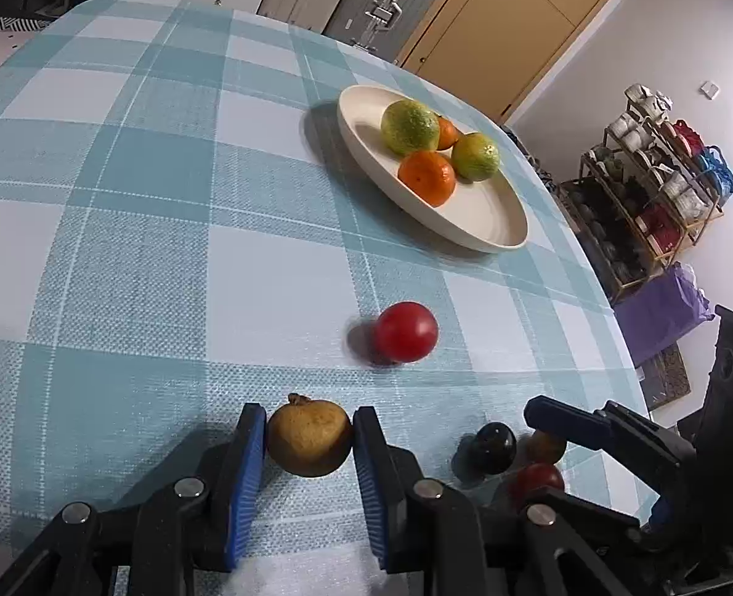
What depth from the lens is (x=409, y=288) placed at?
0.264 m

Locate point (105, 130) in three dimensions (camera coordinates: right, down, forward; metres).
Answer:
(-0.174, -0.120, 0.197)

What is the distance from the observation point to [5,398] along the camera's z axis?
0.320ft

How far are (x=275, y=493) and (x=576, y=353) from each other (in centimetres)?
35.2

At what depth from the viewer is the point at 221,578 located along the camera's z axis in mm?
112

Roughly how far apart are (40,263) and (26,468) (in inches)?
3.93

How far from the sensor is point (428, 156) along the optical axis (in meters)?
0.298

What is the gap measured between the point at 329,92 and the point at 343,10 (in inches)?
66.38

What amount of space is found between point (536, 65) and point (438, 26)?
915 millimetres

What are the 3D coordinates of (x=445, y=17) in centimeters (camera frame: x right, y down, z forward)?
(62.4, -191.6, 204.9)

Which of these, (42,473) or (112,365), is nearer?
(42,473)

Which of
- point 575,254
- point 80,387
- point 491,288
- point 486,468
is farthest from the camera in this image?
point 575,254

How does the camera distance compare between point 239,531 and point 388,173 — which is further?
point 388,173

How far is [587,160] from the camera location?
1890 mm

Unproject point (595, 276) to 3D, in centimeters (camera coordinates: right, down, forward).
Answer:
(38.6, -4.0, 55.1)

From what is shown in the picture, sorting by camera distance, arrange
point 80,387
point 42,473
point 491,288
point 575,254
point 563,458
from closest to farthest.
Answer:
1. point 42,473
2. point 80,387
3. point 563,458
4. point 491,288
5. point 575,254

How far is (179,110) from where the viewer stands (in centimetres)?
24.6

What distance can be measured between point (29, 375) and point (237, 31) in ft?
1.584

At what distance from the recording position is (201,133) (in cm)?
24.3

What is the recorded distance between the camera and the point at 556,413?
21.0cm

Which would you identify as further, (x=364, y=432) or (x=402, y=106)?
(x=402, y=106)

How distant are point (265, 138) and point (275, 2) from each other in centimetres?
180.7

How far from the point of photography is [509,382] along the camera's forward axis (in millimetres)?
273
